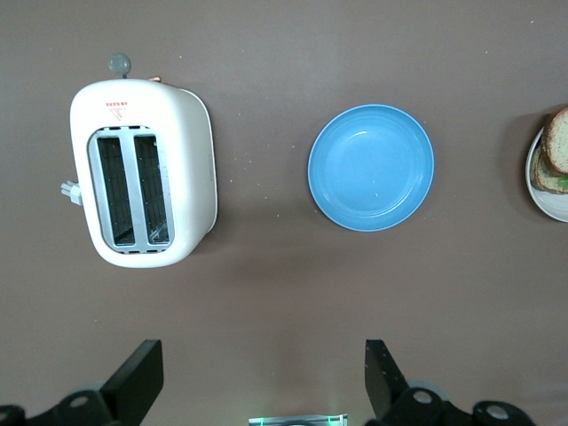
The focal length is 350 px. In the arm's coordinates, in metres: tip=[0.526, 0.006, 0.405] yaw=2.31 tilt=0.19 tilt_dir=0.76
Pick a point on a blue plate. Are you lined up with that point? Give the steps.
Blue plate: pixel (371, 157)
Going straight down, the gripper lands at: (279, 186)
Offset right in the picture: about 0.149 m
Offset up in the picture: about 0.043 m
Picture right, in the arm's axes = (cos(yaw), sin(yaw)) = (cos(2.31), sin(2.31)) = (-0.674, 0.739)
Picture up, in the arm's axes = (-sin(yaw), cos(yaw)) = (-0.739, -0.674)
Move = offset right * picture right + offset up * picture up = 0.149 * (-0.674, 0.739) + 0.043 * (-0.739, -0.674) = (-0.132, 0.081) m
New position = tip + move = (0.526, 0.006) + (-0.132, 0.081) = (0.394, 0.087) m
Length of the move = sqrt((-0.132)^2 + 0.081^2) = 0.155 m
Lined up (within 0.02 m)? 0.155 >= 0.02, so no
